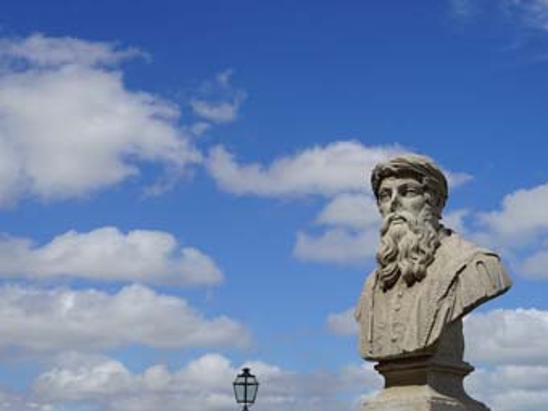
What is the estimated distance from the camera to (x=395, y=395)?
6.05 meters

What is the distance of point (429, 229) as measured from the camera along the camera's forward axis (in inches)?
248

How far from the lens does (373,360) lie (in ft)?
20.6

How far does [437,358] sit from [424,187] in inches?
41.0

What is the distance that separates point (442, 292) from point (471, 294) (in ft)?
0.53

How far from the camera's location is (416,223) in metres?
6.32

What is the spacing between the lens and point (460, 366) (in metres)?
6.15

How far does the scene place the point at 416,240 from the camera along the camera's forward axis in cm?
624

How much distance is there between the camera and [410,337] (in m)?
6.01

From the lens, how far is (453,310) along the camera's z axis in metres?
5.96

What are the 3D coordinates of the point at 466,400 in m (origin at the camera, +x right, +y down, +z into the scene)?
(1.12, 1.13, 6.18)

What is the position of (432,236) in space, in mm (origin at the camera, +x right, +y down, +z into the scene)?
(938, 183, 6264)

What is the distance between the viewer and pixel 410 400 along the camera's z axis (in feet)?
19.4

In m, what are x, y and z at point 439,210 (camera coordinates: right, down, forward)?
(1.01, 0.03, 6.46)
